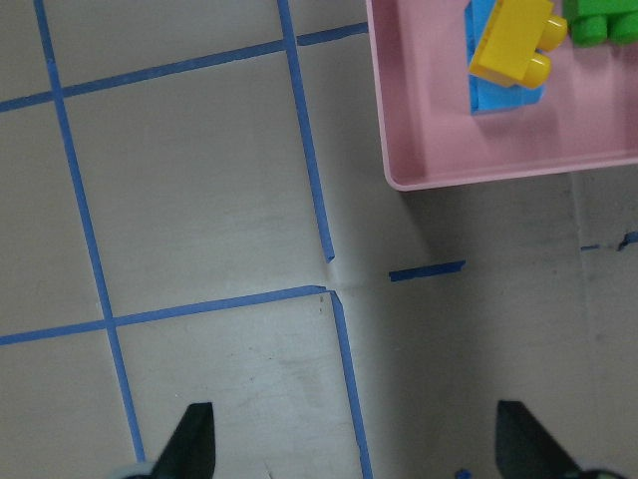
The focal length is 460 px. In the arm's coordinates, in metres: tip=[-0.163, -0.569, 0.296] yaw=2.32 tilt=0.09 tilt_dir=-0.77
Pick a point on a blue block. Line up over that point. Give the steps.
Blue block: at (490, 97)
Going straight down, the gripper lands at: (360, 264)
Offset right in the picture ~ 0.113 m
Offset up in the picture ~ 0.153 m
Picture right, in the arm's axes = (cos(yaw), sin(yaw)) = (cos(2.32), sin(2.32)) = (-0.681, 0.732)
Picture up, in the arm's axes = (-sin(yaw), cos(yaw)) = (-0.732, -0.681)
Move = offset right * picture right + offset up * picture up = 0.113 * (-0.681, 0.732) + 0.153 * (-0.732, -0.681) = (-0.189, -0.021) m
New position = tip + move = (-0.163, -0.569) + (-0.189, -0.021) = (-0.352, -0.590) m
Distance to move = sqrt((-0.189)**2 + (-0.021)**2) = 0.190 m
Lined up already (within 0.02 m)? 0.190 >= 0.02, so no
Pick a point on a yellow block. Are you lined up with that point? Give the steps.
Yellow block: at (521, 27)
Going straight down, the gripper lands at: (360, 264)
Offset right in the picture ~ 0.126 m
Offset up in the picture ~ 0.200 m
Picture right, in the arm's axes = (cos(yaw), sin(yaw)) = (cos(2.32), sin(2.32)) = (-0.681, 0.732)
Picture up, in the arm's axes = (-sin(yaw), cos(yaw)) = (-0.732, -0.681)
Move = offset right * picture right + offset up * picture up = 0.126 * (-0.681, 0.732) + 0.200 * (-0.732, -0.681) = (-0.232, -0.044) m
New position = tip + move = (-0.163, -0.569) + (-0.232, -0.044) = (-0.395, -0.613) m
Distance to move = sqrt((-0.232)**2 + (-0.044)**2) = 0.236 m
Lined up (within 0.02 m)? 0.236 >= 0.02, so no
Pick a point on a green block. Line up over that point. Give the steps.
Green block: at (596, 20)
Going straight down, the gripper lands at: (360, 264)
Offset right in the picture ~ 0.199 m
Offset up in the picture ~ 0.215 m
Picture right, in the arm's axes = (cos(yaw), sin(yaw)) = (cos(2.32), sin(2.32)) = (-0.681, 0.732)
Picture up, in the arm's axes = (-sin(yaw), cos(yaw)) = (-0.732, -0.681)
Move = offset right * picture right + offset up * picture up = 0.199 * (-0.681, 0.732) + 0.215 * (-0.732, -0.681) = (-0.293, -0.001) m
New position = tip + move = (-0.163, -0.569) + (-0.293, -0.001) = (-0.456, -0.570) m
Distance to move = sqrt((-0.293)**2 + (-0.001)**2) = 0.293 m
Lined up already (within 0.02 m)? 0.293 >= 0.02, so no
